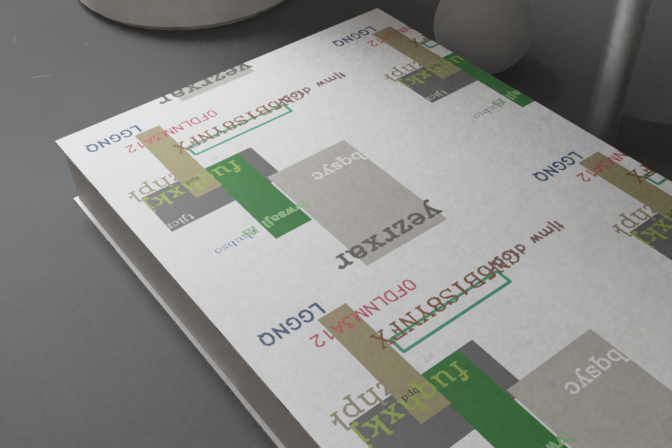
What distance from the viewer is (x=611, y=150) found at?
281mm

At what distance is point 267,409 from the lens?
229mm

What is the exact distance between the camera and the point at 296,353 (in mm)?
221

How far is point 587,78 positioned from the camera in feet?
1.19

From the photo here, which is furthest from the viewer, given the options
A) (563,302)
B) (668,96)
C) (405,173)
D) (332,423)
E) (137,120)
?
(668,96)

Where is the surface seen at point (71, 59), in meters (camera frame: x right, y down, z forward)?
(-0.123, -0.077, 0.384)

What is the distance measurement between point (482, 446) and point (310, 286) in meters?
0.07

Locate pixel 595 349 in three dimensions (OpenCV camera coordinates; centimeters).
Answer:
(6.9, 3.3, 21.9)

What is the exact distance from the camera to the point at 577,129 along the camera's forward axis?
0.29 m

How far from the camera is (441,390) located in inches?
8.31

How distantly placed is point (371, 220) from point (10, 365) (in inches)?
4.74

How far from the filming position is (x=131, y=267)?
283mm

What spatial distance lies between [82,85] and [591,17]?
0.796ft

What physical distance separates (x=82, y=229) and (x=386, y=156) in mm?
113

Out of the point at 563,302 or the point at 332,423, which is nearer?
the point at 332,423

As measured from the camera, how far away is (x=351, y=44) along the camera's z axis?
335 millimetres

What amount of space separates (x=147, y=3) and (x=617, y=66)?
0.712ft

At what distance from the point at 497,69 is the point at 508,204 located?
10.8 cm

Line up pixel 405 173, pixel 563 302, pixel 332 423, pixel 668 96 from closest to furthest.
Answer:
pixel 332 423 < pixel 563 302 < pixel 405 173 < pixel 668 96

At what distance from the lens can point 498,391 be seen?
0.21 metres

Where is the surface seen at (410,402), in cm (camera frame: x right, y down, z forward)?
(1.9, 4.5, 20.9)

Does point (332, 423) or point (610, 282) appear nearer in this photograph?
point (332, 423)

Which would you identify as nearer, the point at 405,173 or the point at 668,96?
the point at 405,173
